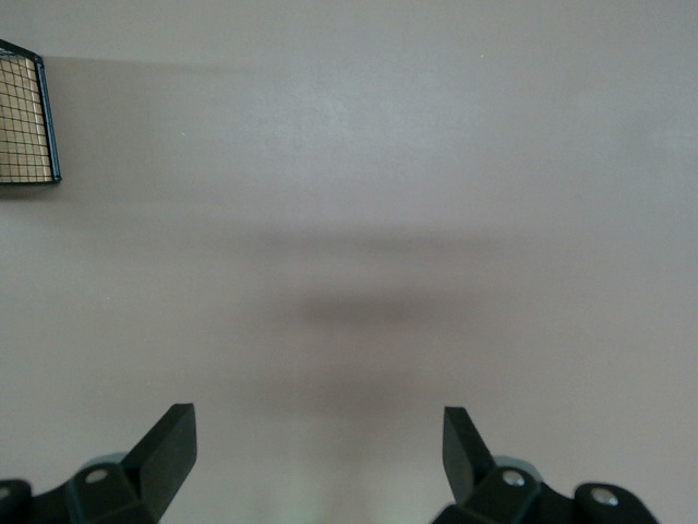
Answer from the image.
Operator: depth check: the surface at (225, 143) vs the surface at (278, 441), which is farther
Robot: surface at (278, 441)
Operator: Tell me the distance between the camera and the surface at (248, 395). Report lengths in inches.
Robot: 24.6
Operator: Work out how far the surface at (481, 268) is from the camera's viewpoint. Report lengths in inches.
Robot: 22.8
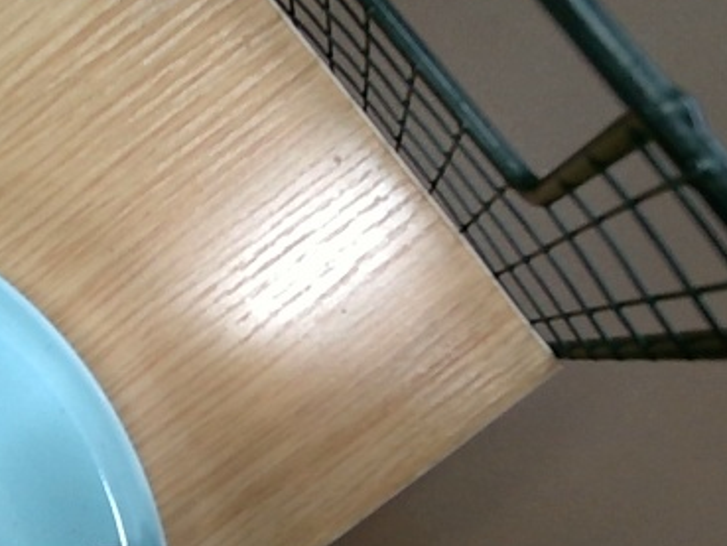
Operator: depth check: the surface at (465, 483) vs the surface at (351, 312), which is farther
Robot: surface at (465, 483)
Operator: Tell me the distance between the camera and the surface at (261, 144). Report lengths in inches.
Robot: 6.8
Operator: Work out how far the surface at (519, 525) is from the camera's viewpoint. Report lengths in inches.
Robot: 12.8
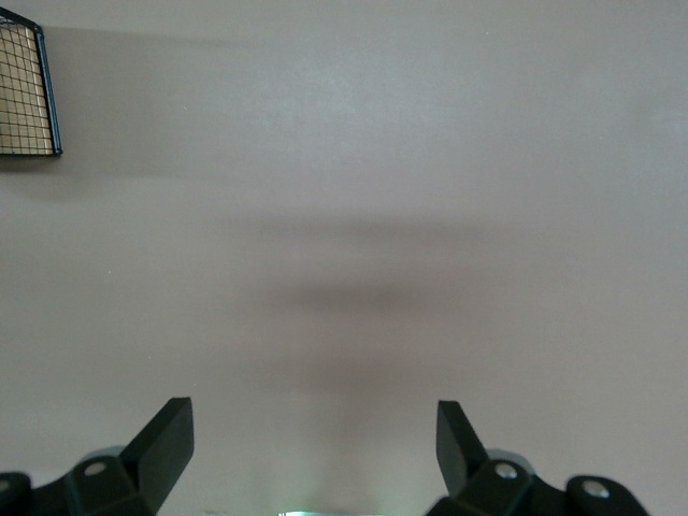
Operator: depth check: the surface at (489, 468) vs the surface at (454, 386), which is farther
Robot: surface at (454, 386)
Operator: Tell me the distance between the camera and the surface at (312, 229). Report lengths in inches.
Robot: 22.5
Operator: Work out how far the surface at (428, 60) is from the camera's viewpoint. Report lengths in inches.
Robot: 20.3
